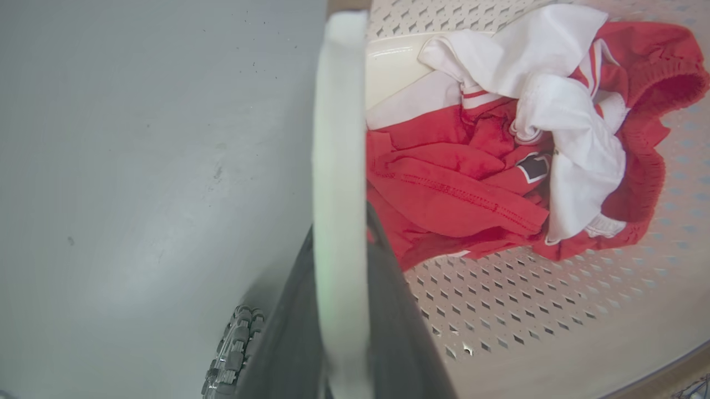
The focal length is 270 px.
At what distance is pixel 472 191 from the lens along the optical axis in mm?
200

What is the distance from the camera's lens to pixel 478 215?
19.9 cm
